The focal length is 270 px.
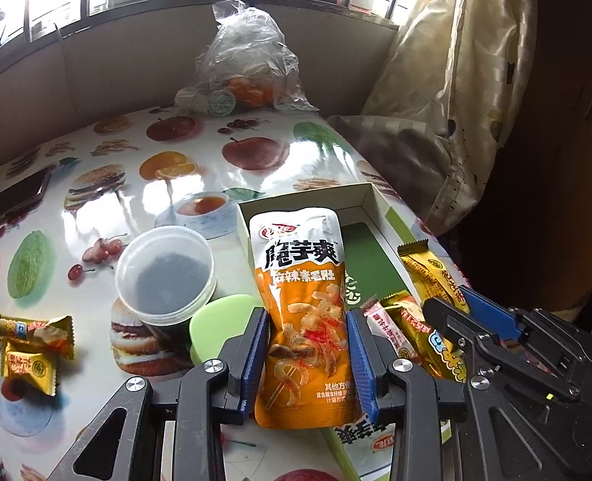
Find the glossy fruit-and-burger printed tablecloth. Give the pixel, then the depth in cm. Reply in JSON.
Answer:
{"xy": [91, 166], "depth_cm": 28.5}

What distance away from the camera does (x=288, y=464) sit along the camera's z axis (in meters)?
0.135

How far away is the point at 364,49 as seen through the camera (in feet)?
1.714

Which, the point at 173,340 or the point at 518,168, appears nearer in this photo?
the point at 173,340

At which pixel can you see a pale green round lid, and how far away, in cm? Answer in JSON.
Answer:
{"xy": [220, 325], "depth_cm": 13.2}

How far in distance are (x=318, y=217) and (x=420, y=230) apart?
0.634 feet

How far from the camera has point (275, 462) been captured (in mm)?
134

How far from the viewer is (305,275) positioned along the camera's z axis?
12.5 centimetres

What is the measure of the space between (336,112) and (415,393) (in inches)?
27.34

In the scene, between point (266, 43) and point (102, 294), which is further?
point (266, 43)

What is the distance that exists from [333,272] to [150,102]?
0.515 metres

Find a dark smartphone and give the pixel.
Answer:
[14, 203]

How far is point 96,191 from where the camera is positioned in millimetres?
258

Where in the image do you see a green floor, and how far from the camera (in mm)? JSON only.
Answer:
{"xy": [372, 255], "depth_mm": 257}

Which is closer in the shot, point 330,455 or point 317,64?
point 330,455

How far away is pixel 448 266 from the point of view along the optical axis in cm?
26.4

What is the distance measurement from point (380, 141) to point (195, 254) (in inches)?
20.74

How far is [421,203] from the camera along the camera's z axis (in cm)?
56.4

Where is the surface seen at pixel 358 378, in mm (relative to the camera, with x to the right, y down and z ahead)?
(22, 50, 84)

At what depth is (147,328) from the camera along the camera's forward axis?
0.179m

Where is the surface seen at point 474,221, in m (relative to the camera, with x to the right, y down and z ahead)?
(0.580, -0.067, 0.720)

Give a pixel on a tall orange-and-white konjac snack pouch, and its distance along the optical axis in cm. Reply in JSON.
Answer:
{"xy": [302, 304], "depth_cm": 11.5}
